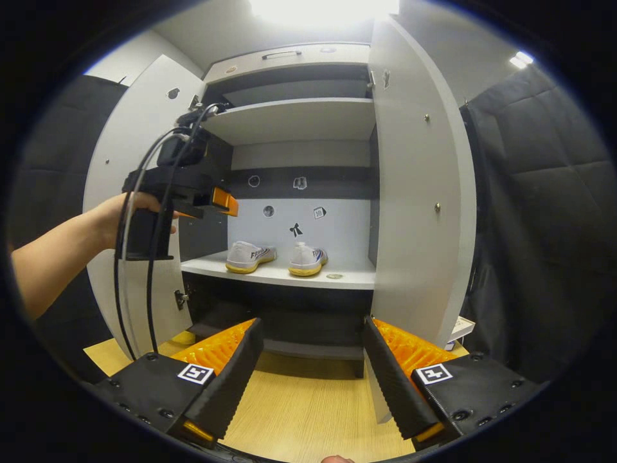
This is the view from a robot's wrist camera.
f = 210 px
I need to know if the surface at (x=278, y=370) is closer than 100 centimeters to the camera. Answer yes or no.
Yes
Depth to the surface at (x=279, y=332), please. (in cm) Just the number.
46.8
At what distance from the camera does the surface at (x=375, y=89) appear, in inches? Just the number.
13.4
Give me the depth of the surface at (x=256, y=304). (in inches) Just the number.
24.9
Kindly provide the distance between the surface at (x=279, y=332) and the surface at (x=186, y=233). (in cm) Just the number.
37.8
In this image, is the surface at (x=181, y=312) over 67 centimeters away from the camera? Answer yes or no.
No
